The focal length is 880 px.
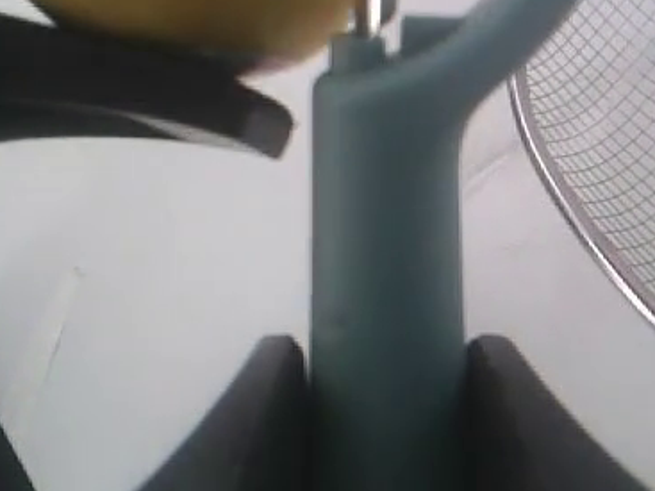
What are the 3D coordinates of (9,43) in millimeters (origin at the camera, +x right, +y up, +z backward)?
(-40, 26, -113)

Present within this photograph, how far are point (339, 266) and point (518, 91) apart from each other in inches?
7.81

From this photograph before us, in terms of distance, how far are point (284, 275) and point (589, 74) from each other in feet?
0.500

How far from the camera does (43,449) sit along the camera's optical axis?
1.373ft

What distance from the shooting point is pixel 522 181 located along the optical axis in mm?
342

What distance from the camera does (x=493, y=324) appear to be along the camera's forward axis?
1.090ft

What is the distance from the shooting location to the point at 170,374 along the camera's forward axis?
0.397 m

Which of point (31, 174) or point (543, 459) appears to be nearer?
point (543, 459)

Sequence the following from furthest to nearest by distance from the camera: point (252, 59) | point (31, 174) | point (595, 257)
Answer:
point (31, 174) → point (595, 257) → point (252, 59)

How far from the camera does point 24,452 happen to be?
0.423m

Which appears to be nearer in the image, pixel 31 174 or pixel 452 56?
pixel 452 56

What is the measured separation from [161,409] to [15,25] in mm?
299

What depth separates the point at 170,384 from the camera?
395 millimetres

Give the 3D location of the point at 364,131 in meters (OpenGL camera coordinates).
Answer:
(0.004, 0.013, -0.099)

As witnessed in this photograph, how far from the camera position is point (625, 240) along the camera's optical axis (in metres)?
0.315

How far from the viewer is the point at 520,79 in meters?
0.284

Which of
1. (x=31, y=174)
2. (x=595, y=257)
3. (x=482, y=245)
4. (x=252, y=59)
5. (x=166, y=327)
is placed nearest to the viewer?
(x=252, y=59)

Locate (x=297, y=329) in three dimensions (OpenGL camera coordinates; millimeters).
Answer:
(-12, -35, -373)

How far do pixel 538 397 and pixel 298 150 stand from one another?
30.8 centimetres

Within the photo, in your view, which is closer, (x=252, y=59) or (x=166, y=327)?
(x=252, y=59)

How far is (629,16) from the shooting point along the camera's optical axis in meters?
0.329

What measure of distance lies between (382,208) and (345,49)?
0.019 m

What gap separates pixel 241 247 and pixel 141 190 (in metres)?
0.071
